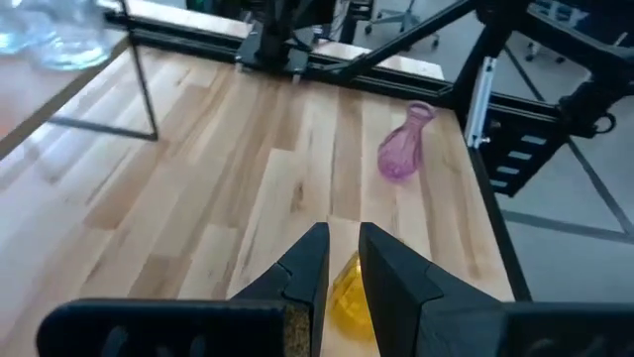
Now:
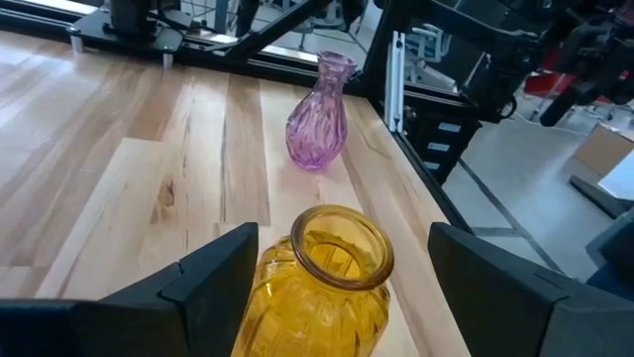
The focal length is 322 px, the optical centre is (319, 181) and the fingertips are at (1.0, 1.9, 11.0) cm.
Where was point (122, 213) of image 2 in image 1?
[275, 204]
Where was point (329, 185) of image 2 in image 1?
[404, 194]
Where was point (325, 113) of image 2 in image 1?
[408, 143]
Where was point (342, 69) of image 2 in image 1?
[424, 119]
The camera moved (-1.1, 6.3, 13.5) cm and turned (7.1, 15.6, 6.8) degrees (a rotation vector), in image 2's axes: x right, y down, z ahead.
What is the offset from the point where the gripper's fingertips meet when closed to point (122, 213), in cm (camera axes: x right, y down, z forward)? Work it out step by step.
Same point in image 1: (275, 204)
Lens distortion: small
Corrected for the turn = (275, 204) rotated by (-7.1, -15.6, -6.8) degrees = (184, 259)
Shift in x = 184 - 122 = 62 px
Pixels from centre = 184 - 319 = -135 px
Depth = (focal length × move right - pixels from centre × move ahead) / shift = (322 × (-1.1) - (-135) × 13.5) / 62 = (-354.2 - (-1822.5)) / 62 = 1468.3 / 62 = 23.7 cm
Right of the camera = (x - centre x) × depth / focal length = (122 - 319) × 23.7 / 322 = -14.5 cm
Down from the camera = (y - centre y) × depth / focal length = (213 - 181) × 23.7 / 322 = 2.4 cm
Offset = (right, down, depth) - fingertips = (-14.5, 2.4, 23.7) - (1.0, 1.9, 11.0) = (-15.5, 0.5, 12.7) cm
Is that point where the fingertips would close? no
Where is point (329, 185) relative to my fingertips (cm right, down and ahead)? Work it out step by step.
Same point in image 1: (404, 194)
Lens distortion: small
Corrected for the turn = (404, 194) rotated by (-7.1, -15.6, -6.8) degrees = (318, 229)
Shift in y = 229 - 185 = 44 px
Pixels from centre = 229 - 181 = 48 px
Depth = (focal length × move down - pixels from centre × move ahead) / shift = (322 × 6.3 - 48 × 13.5) / 44 = (2028.6 - 648) / 44 = 1380.6 / 44 = 31.4 cm
Right of the camera = (x - centre x) × depth / focal length = (329 - 319) × 31.4 / 322 = 1.0 cm
Down from the camera = (y - centre y) × depth / focal length = (185 - 181) × 31.4 / 322 = 0.4 cm
Offset = (right, down, depth) - fingertips = (1.0, 0.4, 31.4) - (1.0, 1.9, 11.0) = (0.0, -1.5, 20.4) cm
Is that point where the fingertips would close? no
